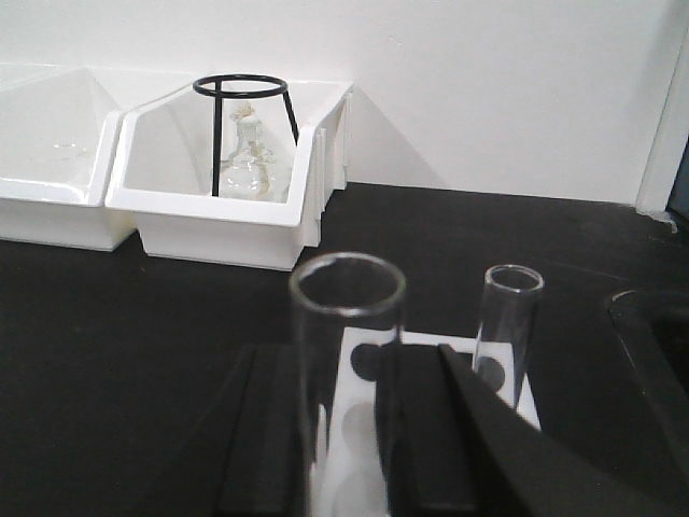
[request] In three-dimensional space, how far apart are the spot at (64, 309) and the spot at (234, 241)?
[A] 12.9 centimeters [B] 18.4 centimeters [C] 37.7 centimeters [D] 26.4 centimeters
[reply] A
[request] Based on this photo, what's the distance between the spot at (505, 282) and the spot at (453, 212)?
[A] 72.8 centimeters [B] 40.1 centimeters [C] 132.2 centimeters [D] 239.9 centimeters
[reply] B
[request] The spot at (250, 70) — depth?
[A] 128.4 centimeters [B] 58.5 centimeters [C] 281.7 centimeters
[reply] B
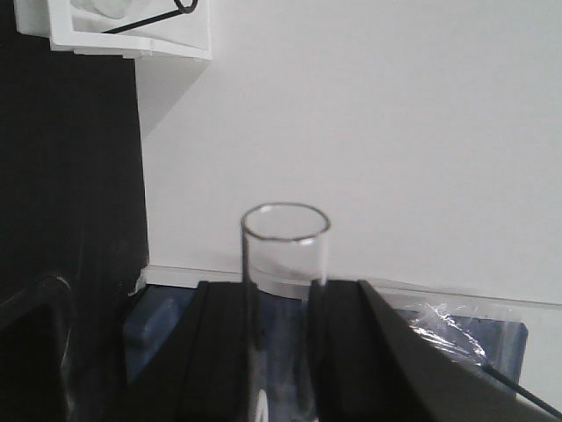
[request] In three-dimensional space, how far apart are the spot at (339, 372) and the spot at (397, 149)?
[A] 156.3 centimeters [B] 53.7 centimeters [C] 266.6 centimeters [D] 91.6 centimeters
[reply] B
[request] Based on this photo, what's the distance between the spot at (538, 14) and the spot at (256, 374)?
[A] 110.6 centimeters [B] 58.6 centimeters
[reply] B
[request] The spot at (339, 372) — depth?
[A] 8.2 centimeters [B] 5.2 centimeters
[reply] A
